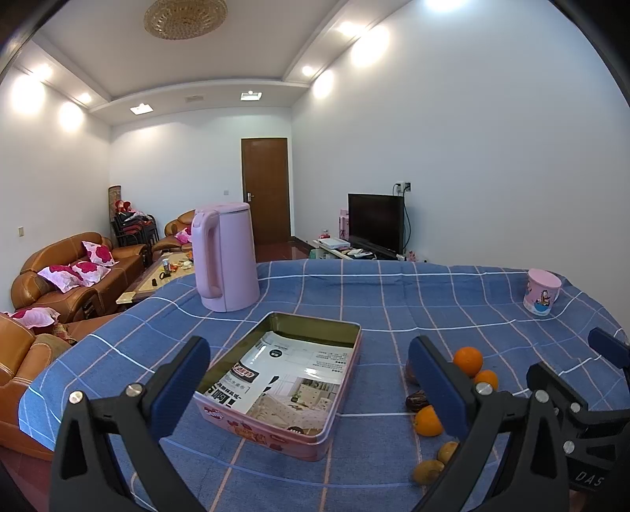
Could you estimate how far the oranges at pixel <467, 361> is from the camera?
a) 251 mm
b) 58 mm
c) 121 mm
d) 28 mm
a)
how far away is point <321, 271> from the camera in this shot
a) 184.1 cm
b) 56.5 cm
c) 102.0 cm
b)
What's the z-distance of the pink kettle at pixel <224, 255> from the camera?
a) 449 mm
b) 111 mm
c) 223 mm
a)
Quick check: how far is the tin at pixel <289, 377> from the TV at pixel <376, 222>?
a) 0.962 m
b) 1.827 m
b)
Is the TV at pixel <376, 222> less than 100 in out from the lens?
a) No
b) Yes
b)
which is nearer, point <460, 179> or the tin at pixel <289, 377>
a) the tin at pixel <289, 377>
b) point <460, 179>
a)
